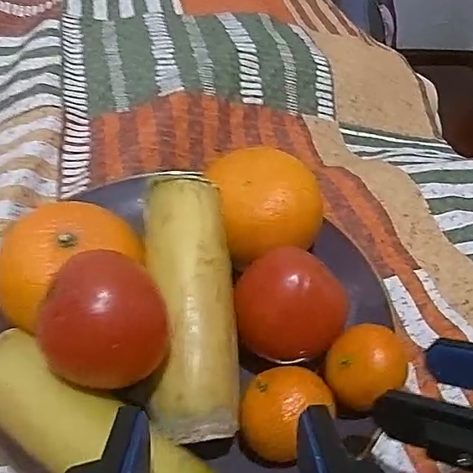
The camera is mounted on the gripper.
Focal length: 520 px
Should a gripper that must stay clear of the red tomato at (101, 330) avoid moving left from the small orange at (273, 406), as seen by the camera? yes
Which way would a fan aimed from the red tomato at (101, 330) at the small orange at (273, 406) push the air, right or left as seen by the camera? right
